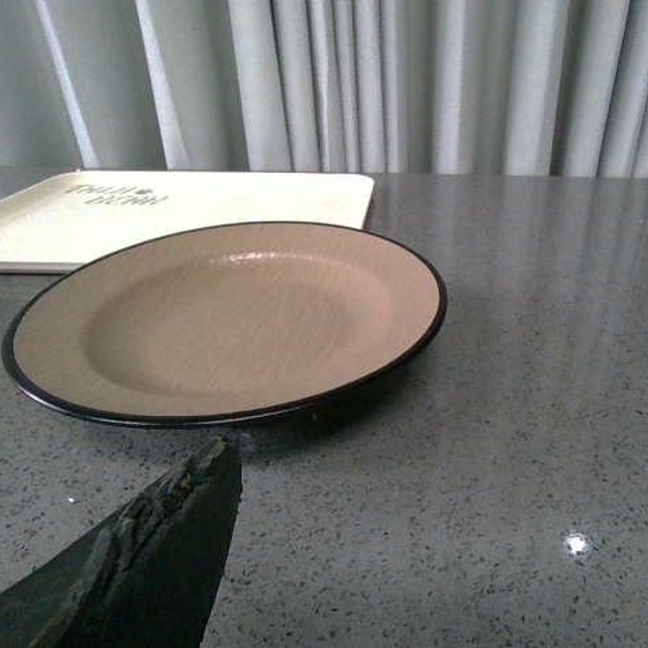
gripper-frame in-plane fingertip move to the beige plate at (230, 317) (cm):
11.6 to the left and 9.0 down
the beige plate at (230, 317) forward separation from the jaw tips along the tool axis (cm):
21.5
